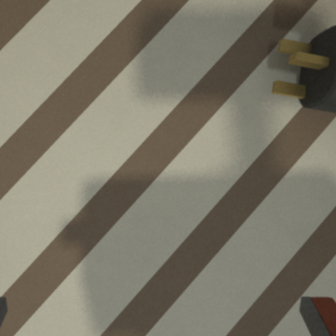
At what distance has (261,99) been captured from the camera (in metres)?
0.24

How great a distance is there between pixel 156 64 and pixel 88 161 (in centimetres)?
6.2

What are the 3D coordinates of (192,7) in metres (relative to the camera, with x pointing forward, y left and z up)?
(0.229, -0.013, 0.086)

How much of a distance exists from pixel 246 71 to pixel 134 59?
0.199 ft

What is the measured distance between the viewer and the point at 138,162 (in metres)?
0.22

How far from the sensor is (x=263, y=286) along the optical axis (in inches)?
9.29

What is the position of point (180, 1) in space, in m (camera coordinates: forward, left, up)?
(0.228, -0.007, 0.089)

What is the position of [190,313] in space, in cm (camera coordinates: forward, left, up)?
(22.8, -1.2, -7.7)

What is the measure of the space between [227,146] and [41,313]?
0.13 m

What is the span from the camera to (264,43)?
0.24m

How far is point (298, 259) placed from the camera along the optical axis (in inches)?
9.44

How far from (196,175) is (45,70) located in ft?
0.31

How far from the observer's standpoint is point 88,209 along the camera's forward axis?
8.60 inches

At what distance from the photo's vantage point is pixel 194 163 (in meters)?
0.23

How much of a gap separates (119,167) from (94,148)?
1.7cm

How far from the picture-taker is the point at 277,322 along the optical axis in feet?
0.78

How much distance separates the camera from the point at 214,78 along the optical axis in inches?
9.10
